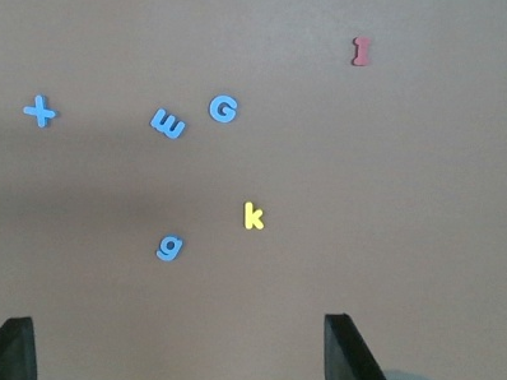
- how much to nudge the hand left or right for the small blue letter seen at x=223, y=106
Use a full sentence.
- The lateral shift required before the jaws line up with the small blue letter seen at x=223, y=106 is 27 millimetres to the right.
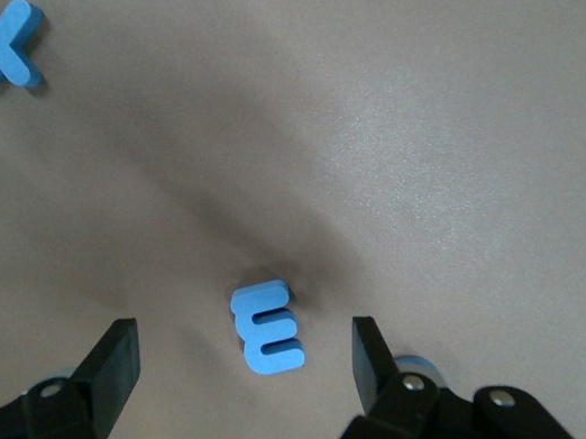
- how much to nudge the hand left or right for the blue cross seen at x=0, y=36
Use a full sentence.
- The lateral shift required before the jaws line up with the blue cross seen at x=0, y=36 is 91 millimetres to the left.
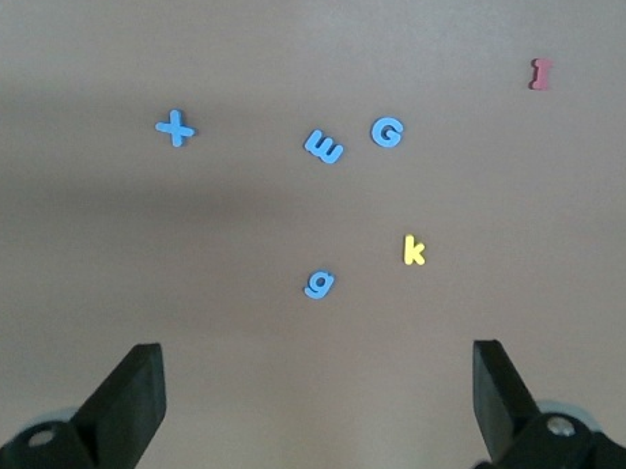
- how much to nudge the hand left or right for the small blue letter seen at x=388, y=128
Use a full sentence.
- The lateral shift required before the jaws line up with the small blue letter seen at x=388, y=128 is 50 millimetres to the right.
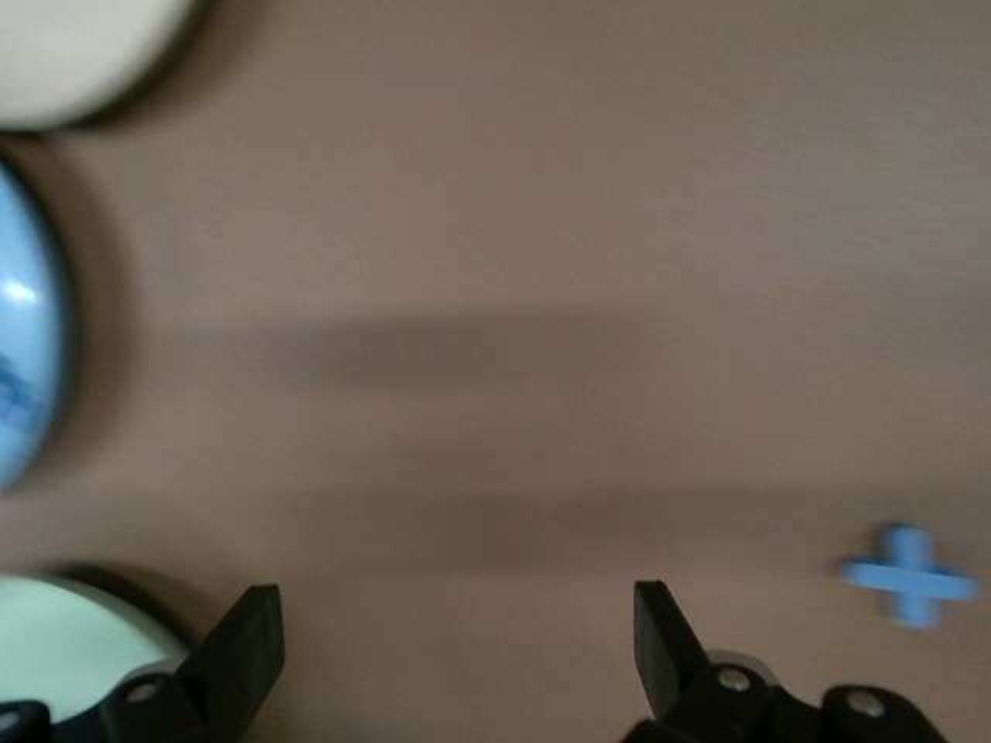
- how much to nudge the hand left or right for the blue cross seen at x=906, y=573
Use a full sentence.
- The lateral shift required before the jaws line up with the blue cross seen at x=906, y=573 is 162 millimetres to the right.
